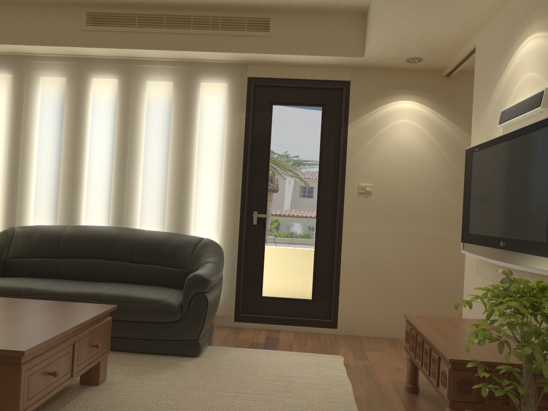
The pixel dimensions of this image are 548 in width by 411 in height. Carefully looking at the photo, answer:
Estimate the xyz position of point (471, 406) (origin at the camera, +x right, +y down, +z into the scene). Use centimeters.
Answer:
(95, 96, 227)

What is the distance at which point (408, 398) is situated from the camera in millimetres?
3050

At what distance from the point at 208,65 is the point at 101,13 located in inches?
43.3

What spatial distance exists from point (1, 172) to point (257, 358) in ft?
10.6

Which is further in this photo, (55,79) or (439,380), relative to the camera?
(55,79)

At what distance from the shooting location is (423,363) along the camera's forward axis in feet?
9.15

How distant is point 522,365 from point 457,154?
2.69 metres

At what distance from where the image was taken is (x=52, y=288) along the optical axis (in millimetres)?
3733

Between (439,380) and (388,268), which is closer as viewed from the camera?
(439,380)

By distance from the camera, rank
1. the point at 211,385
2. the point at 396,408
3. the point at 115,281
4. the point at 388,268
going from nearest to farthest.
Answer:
the point at 396,408 < the point at 211,385 < the point at 115,281 < the point at 388,268

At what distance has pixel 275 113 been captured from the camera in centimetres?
472

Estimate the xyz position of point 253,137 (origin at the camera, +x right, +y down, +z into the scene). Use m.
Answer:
(-0.20, -0.67, 4.70)

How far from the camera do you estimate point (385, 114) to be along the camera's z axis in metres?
4.61

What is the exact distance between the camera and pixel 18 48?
462cm

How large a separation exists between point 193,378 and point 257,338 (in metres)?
1.16

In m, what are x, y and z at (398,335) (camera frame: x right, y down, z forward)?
(1.20, 1.25, 4.56)

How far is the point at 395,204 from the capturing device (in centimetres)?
459

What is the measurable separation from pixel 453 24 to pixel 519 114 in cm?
110

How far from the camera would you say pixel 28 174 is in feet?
15.7

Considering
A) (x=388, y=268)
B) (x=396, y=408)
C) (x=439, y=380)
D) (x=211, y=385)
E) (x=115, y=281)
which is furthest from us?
(x=388, y=268)

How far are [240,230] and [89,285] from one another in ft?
4.86

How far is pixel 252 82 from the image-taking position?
15.4ft

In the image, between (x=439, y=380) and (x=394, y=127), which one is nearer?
(x=439, y=380)
